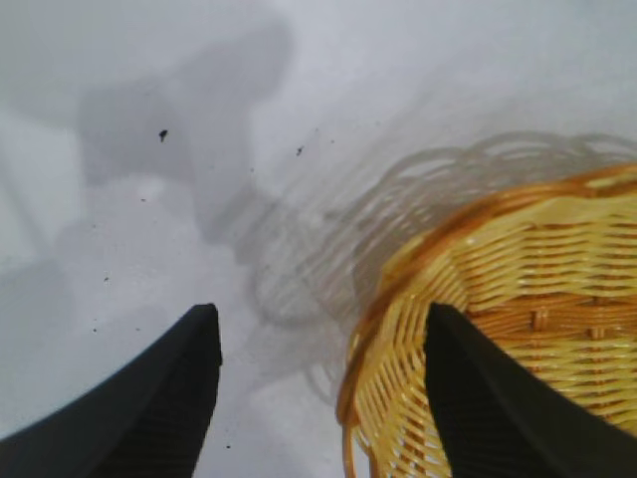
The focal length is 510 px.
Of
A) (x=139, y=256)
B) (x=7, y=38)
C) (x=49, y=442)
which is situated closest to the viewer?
(x=49, y=442)

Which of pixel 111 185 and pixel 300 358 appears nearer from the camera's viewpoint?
pixel 111 185

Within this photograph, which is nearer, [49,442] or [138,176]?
[49,442]

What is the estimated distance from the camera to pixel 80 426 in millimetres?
72

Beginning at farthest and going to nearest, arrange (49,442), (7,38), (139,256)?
(139,256)
(7,38)
(49,442)

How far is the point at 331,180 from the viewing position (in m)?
0.171

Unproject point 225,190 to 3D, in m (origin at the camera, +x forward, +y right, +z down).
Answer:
(0.166, -0.032, -0.011)

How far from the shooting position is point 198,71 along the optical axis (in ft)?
0.508

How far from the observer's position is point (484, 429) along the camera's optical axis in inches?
3.25

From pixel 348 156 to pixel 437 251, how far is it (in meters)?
0.044

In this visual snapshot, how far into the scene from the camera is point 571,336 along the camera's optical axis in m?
0.169

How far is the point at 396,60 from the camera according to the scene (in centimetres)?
16.4

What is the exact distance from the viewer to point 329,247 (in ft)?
0.581

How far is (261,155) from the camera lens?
0.541ft

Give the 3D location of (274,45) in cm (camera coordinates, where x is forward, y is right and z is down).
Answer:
(15.7, -1.5, -5.5)

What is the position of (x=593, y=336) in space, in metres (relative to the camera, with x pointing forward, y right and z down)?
(0.170, 0.088, 0.036)

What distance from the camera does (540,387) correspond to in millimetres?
85

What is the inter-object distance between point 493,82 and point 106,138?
124mm

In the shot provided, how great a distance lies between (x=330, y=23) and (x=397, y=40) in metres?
0.022

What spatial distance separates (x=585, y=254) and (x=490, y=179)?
1.56 inches

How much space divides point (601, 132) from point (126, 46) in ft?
0.511

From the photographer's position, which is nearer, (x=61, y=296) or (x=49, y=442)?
(x=49, y=442)

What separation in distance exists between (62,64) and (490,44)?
0.131 meters
